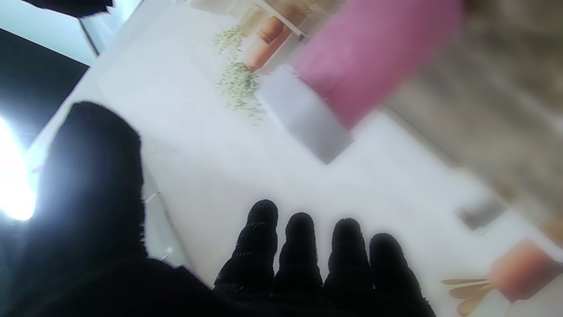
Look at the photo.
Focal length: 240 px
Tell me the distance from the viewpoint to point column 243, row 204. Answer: 64.9 cm
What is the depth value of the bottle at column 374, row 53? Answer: 14.8 cm
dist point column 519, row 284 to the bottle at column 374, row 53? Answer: 51.3 cm
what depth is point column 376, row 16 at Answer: 14.5 cm
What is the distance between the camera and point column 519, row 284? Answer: 40.4 cm
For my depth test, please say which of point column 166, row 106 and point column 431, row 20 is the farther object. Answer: point column 166, row 106
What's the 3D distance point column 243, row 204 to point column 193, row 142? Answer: 27.1 cm
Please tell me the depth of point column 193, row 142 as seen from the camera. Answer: 75.8 cm
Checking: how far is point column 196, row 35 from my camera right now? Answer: 82.4 cm
